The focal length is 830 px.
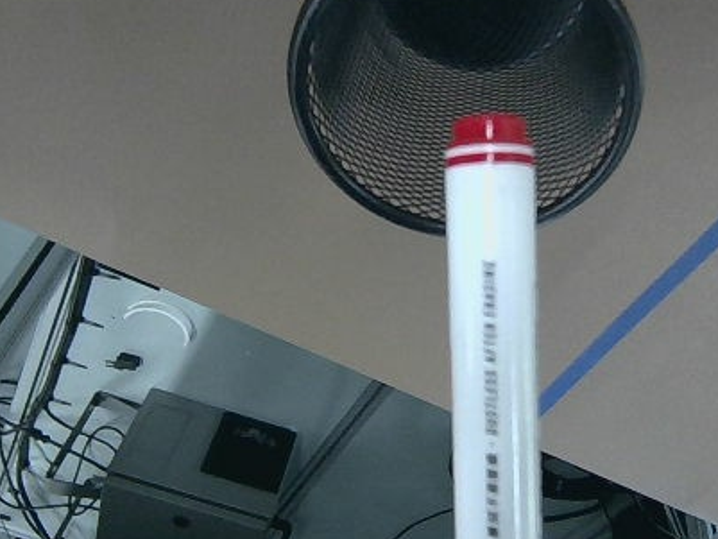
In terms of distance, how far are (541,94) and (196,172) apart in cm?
16.7

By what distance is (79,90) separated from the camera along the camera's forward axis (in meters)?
0.35

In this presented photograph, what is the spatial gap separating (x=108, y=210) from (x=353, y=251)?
0.374ft

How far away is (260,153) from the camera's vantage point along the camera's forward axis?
0.36 metres

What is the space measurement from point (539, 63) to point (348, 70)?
0.239 ft

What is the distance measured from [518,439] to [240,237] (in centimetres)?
28.9

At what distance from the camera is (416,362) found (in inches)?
17.11

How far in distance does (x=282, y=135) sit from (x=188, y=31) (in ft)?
0.18

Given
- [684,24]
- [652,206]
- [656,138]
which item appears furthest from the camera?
[652,206]

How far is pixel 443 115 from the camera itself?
281 mm

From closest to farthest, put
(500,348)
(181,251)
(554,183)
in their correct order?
1. (500,348)
2. (554,183)
3. (181,251)

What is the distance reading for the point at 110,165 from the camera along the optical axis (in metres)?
0.38

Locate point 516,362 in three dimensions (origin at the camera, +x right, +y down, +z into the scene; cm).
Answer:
(2.3, 1.4, 12.0)

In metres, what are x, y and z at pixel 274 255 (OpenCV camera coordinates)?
(-0.040, -0.007, 0.401)

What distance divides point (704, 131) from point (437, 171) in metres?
0.13

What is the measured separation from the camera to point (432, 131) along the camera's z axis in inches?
10.81

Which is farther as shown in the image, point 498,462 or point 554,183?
point 554,183

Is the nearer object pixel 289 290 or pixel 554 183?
pixel 554 183

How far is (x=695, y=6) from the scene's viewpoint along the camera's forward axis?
0.29 metres

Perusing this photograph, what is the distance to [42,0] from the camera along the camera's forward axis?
32.9cm

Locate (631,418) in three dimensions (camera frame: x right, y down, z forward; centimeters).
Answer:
(14.7, 8.1, 43.8)

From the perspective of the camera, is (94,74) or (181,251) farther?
(181,251)

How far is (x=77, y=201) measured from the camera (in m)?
0.40
